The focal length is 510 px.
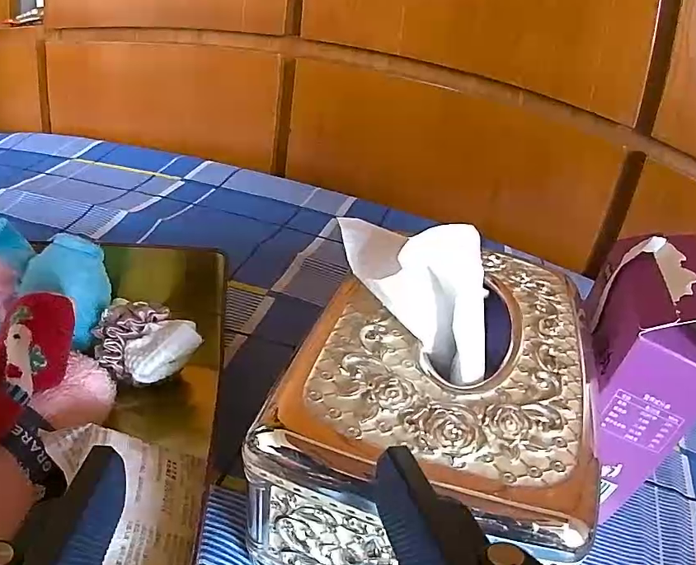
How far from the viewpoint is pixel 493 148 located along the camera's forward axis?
0.51 metres

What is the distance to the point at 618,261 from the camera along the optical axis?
24.9 cm

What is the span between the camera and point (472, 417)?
15.5 cm

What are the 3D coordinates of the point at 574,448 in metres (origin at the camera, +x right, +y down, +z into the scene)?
(0.077, 0.052, 0.150)

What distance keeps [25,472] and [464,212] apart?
0.49 meters

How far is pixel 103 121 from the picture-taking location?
62.1 cm

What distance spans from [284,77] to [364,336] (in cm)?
43.4

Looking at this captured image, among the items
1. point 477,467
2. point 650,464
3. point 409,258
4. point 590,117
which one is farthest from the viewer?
point 590,117

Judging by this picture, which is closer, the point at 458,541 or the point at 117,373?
the point at 458,541

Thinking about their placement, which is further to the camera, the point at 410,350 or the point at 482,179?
the point at 482,179

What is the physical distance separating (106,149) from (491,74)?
1.543 feet

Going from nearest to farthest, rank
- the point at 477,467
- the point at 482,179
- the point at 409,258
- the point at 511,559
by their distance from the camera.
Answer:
the point at 511,559 < the point at 477,467 < the point at 409,258 < the point at 482,179

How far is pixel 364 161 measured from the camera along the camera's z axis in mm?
557

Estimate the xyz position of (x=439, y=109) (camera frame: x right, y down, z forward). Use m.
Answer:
(0.101, -0.180, 0.506)

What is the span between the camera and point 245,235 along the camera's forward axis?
1.448 feet

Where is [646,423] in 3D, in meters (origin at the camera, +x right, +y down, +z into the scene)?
(0.151, 0.064, 0.212)

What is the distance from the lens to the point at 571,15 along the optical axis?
41.8 cm

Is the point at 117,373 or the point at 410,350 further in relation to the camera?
the point at 117,373

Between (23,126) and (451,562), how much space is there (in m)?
0.85

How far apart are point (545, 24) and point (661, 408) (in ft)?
1.26

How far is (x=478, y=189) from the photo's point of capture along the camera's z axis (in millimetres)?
535

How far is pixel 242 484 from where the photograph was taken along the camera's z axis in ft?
0.76

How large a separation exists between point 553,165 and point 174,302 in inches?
15.83
